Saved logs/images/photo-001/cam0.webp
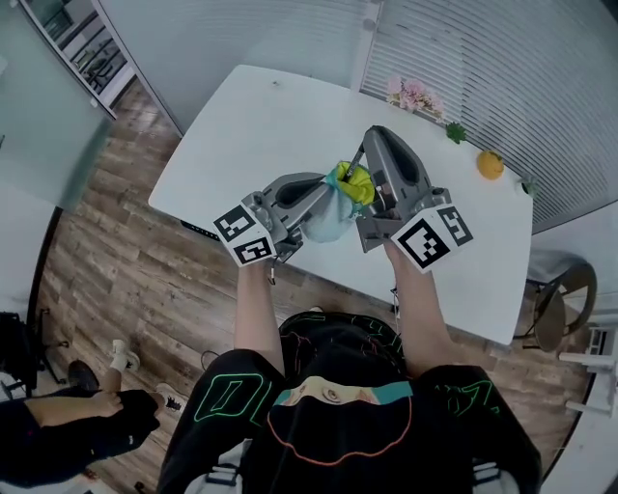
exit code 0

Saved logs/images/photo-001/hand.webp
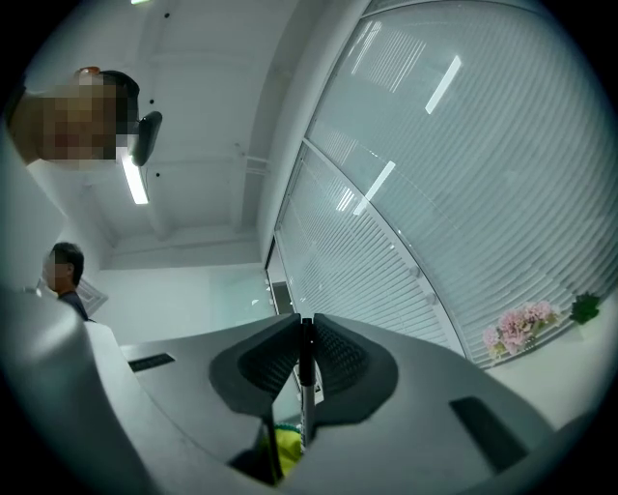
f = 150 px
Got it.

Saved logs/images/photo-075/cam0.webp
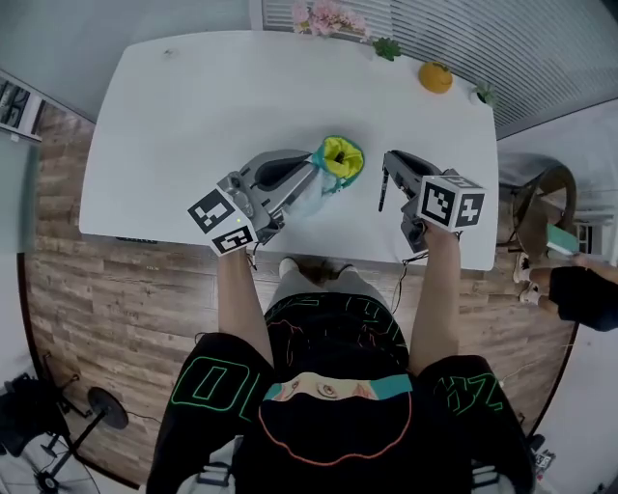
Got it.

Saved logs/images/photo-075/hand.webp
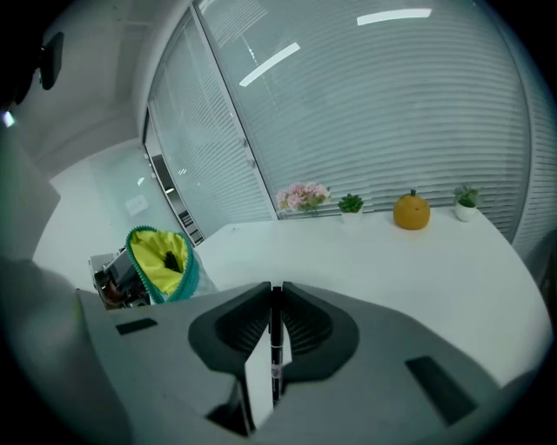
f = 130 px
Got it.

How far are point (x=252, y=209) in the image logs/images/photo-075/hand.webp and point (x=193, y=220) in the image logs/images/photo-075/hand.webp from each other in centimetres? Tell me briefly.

About 95.8 centimeters, straight-line.

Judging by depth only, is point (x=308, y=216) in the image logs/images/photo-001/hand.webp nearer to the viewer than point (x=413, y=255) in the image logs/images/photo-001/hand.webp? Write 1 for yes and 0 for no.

0

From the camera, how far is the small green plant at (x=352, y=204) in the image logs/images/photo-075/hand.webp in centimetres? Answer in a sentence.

Its depth is about 33.6 centimeters.

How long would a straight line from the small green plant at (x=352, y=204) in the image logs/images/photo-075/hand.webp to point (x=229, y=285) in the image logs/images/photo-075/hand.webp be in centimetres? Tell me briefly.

Close to 41.1 centimeters.

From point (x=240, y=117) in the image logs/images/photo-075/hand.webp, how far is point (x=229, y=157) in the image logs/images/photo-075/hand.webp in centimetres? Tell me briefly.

Close to 20.4 centimeters.

